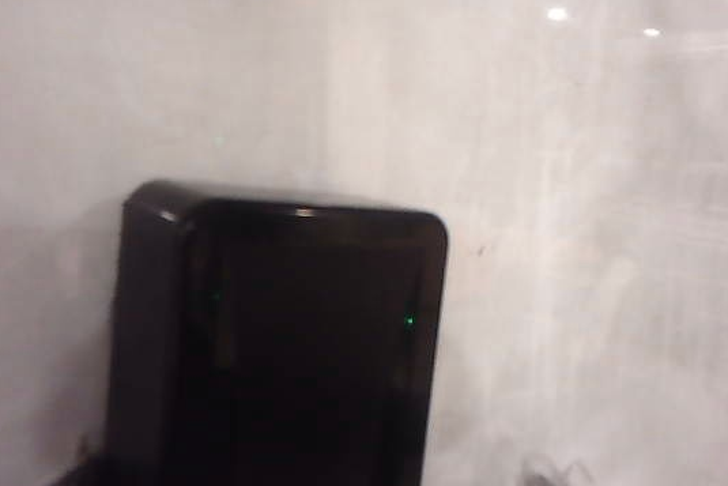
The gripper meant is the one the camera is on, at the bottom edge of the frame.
[request] Is the glossy whiteboard at (577, 183) positioned to the left or right of the gripper in this frame?
[reply] right
[request] The glossy whiteboard at (577, 183): how far in front of the fingers, along the direction the hand points? Round it. Say it as you would aloud.
[reply] nine centimetres
[request] Homework: in the wrist camera image, how far above or below the gripper axis is the glossy whiteboard at (577, 183)? Round it. Say it as you would aloud.
[reply] one centimetre up
